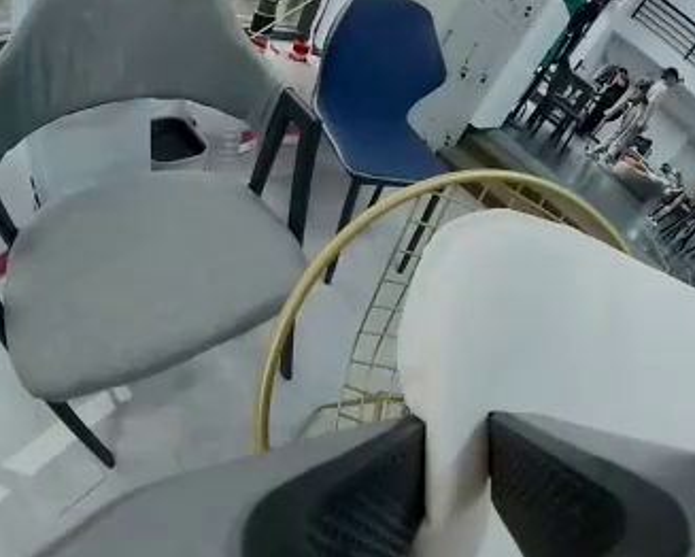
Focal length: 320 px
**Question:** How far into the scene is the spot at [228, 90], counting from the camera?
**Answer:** around 52.5 cm

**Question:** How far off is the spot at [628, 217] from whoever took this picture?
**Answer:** around 209.1 cm

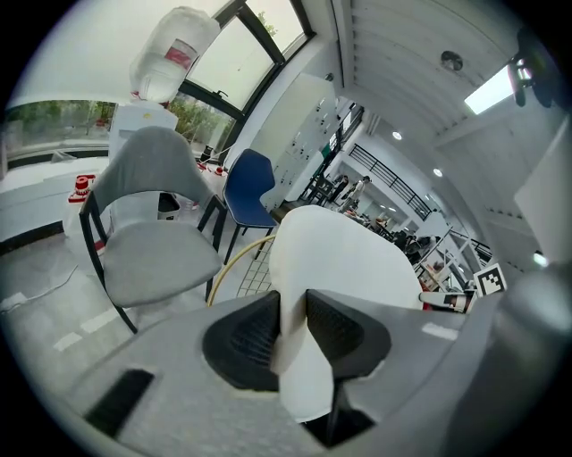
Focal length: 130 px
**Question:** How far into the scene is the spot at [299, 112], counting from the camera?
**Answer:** around 110.8 cm

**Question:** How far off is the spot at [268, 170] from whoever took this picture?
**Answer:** around 115.1 cm

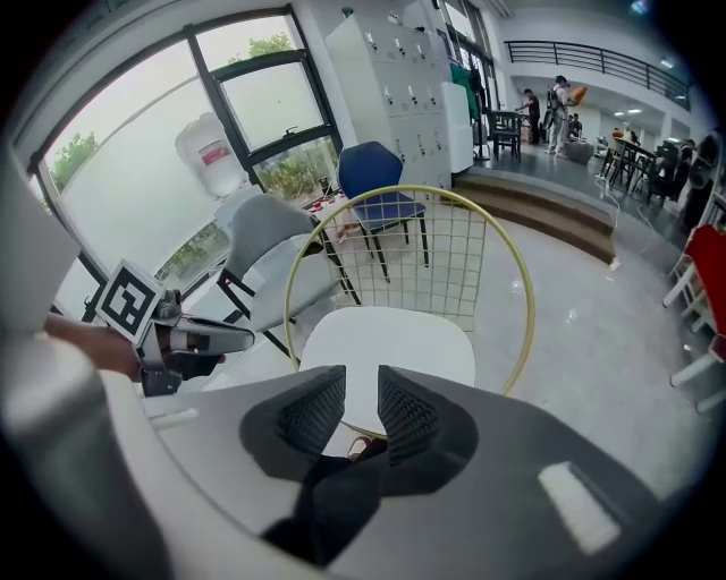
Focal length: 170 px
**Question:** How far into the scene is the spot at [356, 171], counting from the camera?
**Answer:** around 99.9 cm

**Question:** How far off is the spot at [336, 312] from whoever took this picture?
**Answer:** around 48.7 cm

